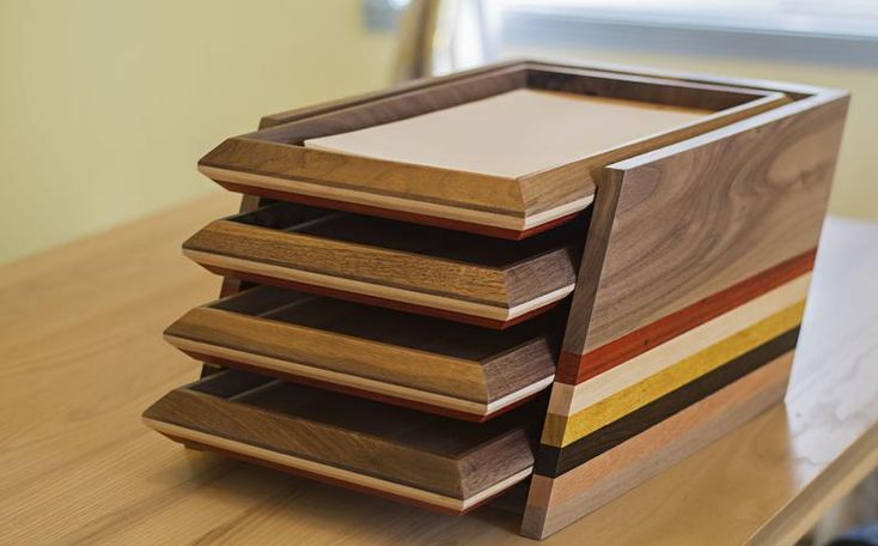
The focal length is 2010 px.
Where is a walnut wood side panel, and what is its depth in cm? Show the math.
Location: (683, 291)
Endpoints: (529, 532), (827, 90)
Size in the image = sqrt((827 - 529)**2 + (532 - 90)**2) = 533 px
True size ~ 37.0 cm
Distance from the camera = focal length * true size / size in the image = 2010 * 37.0 / 533 = 139.5 cm
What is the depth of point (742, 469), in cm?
145.6
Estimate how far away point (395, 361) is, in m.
1.292
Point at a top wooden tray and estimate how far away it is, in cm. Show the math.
Location: (476, 144)
Endpoints: (203, 173), (787, 101)
Size in the image = sqrt((787 - 203)**2 + (173 - 101)**2) = 588 px
True size ~ 42.0 cm
Distance from the camera = focal length * true size / size in the image = 2010 * 42.0 / 588 = 143.6 cm
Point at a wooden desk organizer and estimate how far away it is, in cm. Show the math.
Location: (507, 281)
Endpoints: (144, 416), (823, 210)
Size in the image = sqrt((823 - 144)**2 + (416 - 210)**2) = 710 px
True size ~ 48.1 cm
Distance from the camera = focal length * true size / size in the image = 2010 * 48.1 / 710 = 136.2 cm
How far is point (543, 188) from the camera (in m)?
1.271
